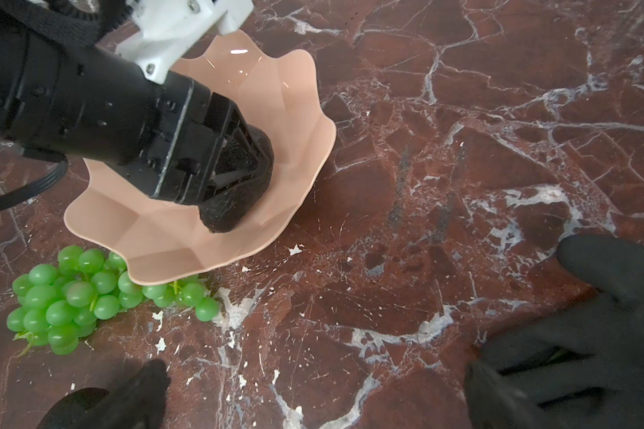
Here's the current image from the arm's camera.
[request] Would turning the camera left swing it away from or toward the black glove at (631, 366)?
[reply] away from
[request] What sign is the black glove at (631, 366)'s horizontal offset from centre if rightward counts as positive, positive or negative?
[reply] positive
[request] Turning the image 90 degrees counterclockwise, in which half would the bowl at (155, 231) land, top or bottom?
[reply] bottom
